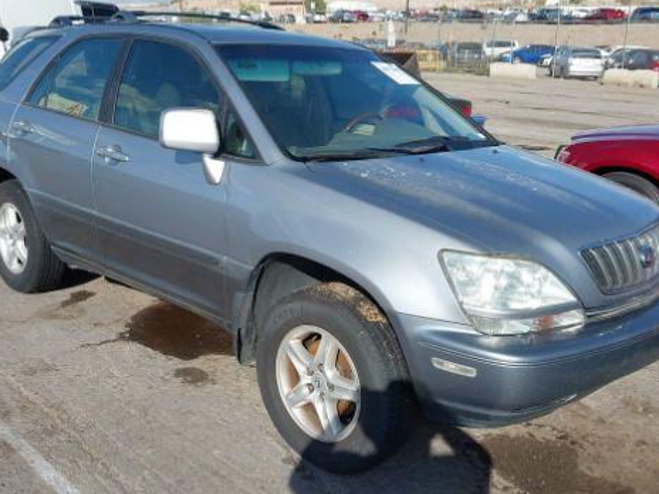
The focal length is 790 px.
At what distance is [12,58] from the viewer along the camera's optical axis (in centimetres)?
549

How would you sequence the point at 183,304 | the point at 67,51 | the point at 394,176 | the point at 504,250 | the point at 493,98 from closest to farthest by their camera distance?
the point at 504,250 → the point at 394,176 → the point at 183,304 → the point at 67,51 → the point at 493,98

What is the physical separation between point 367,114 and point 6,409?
7.64 ft

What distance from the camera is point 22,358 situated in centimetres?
439

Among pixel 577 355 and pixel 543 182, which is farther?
pixel 543 182

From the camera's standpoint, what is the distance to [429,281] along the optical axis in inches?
115

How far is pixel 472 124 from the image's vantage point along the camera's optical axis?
4.65 meters

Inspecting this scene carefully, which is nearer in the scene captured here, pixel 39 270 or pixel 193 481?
pixel 193 481

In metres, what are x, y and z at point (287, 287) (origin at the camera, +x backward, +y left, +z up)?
(-3.58, 0.19, -0.18)

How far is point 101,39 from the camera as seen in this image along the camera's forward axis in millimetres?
4639

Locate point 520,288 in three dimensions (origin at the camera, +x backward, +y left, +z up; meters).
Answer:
(-2.91, -0.70, -0.15)

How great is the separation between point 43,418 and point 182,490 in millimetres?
948

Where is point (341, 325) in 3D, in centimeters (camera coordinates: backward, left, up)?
(-312, -5, -31)

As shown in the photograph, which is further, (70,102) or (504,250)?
(70,102)

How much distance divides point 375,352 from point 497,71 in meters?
32.3

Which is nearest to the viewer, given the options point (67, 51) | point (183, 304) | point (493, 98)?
point (183, 304)

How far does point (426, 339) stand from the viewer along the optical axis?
115 inches

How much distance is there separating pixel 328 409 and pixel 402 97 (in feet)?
6.22

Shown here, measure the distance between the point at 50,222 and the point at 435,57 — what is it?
119ft

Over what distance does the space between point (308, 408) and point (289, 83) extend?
164cm

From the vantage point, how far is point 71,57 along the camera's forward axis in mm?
4822

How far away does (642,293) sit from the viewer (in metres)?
3.32

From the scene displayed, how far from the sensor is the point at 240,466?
3.39 meters
